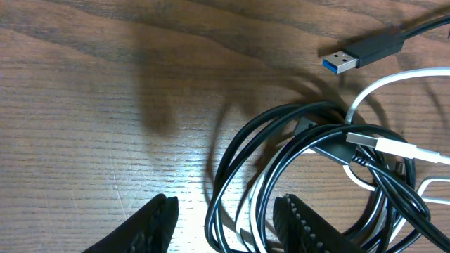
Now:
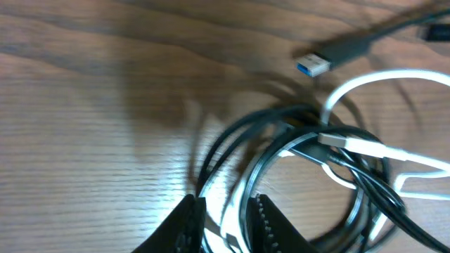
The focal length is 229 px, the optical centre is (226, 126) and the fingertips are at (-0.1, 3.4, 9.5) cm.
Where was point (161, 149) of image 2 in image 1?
[181, 140]
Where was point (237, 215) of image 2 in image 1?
[254, 211]
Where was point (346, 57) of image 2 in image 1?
[374, 54]
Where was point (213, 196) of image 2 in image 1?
[229, 191]
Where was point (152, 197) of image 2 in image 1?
[170, 188]
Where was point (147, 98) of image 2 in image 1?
[170, 88]
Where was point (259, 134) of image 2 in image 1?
[281, 130]
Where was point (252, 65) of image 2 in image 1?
[277, 59]
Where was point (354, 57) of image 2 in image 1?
[382, 55]
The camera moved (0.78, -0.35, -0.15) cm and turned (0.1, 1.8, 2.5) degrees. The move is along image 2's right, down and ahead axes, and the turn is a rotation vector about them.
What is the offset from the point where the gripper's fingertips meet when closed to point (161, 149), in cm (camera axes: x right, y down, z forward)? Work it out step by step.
Same point in image 1: (181, 140)
Lens distortion: small
Without the rotation = (181, 140) rotated by (-0.1, -1.8, -2.5) degrees = (174, 143)
Shift in x = 174 - 161 = 13 px
Pixels from centre = 174 - 226 = -52 px
Depth = (focal length * move right - pixels from centre * move ahead) / shift = (229 * 0.78 - (-52) * (-0.15)) / 13 = (178.62 - 7.8) / 13 = 170.82 / 13 = 13.1 cm
Right of the camera = (x - centre x) * depth / focal length = (161 - 226) * 13.1 / 229 = -3.7 cm
Down from the camera = (y - centre y) * depth / focal length = (149 - 126) * 13.1 / 229 = 1.3 cm
From the fingertips = (right, down, depth) - fingertips = (-3.7, 1.3, 13.1) - (-0.1, 3.4, 9.5) = (-3.6, -2.1, 3.6) cm
Between the fingers? no
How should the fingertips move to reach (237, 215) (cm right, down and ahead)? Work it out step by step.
Same point in image 1: (254, 211)
Lens distortion: small
Without the rotation = (254, 211) rotated by (-0.1, -1.8, -2.5) degrees = (250, 210)
Shift in x = 250 - 237 = 13 px
Pixels from centre = 250 - 226 = 24 px
Depth = (focal length * move right - pixels from centre * move ahead) / shift = (229 * 0.78 - 24 * (-0.15)) / 13 = (178.62 - (-3.6)) / 13 = 182.22 / 13 = 14.0 cm
Right of the camera = (x - centre x) * depth / focal length = (237 - 226) * 14.0 / 229 = 0.7 cm
Down from the camera = (y - centre y) * depth / focal length = (215 - 126) * 14.0 / 229 = 5.4 cm
From the fingertips = (right, down, depth) - fingertips = (0.7, 5.4, 14.0) - (-0.1, 3.4, 9.5) = (0.8, 2.0, 4.5) cm
Between the fingers? no
